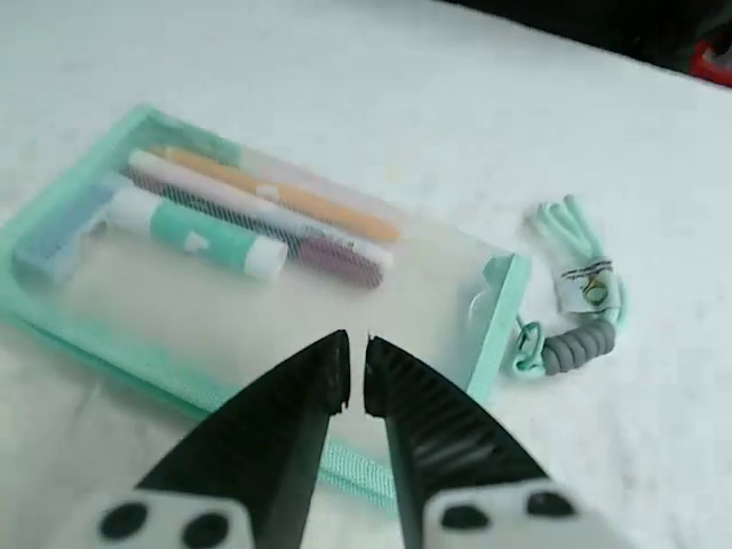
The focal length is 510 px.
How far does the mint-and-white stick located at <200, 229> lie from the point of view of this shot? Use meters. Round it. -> The depth is 0.23 meters.
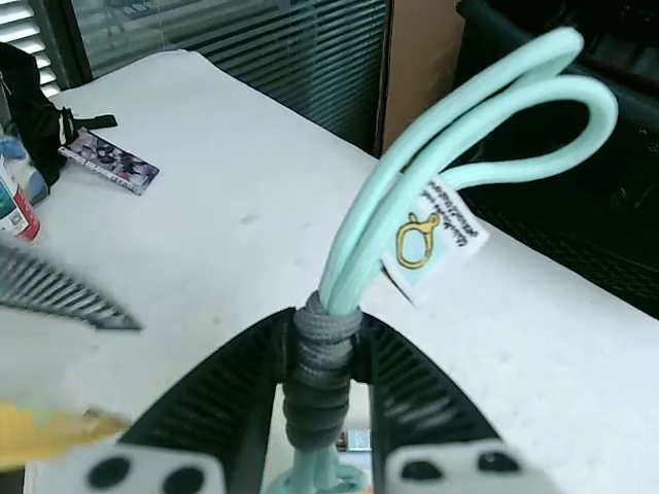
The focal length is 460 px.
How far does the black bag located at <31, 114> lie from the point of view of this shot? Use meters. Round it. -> The depth is 0.47 meters.
